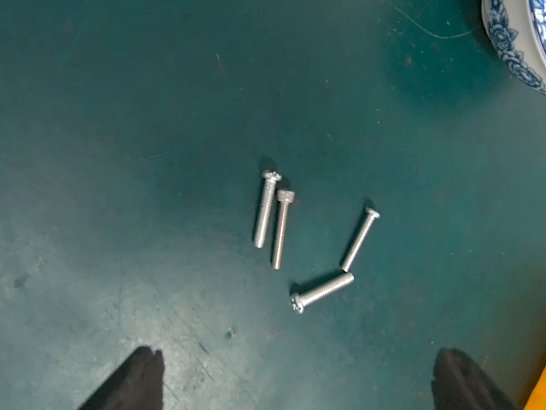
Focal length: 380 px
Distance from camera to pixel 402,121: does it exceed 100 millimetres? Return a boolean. True
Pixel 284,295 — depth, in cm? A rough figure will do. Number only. 19
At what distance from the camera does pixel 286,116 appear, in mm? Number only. 177
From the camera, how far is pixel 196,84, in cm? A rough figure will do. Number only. 16
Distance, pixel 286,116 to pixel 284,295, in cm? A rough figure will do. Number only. 8
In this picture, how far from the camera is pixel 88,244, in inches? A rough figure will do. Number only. 6
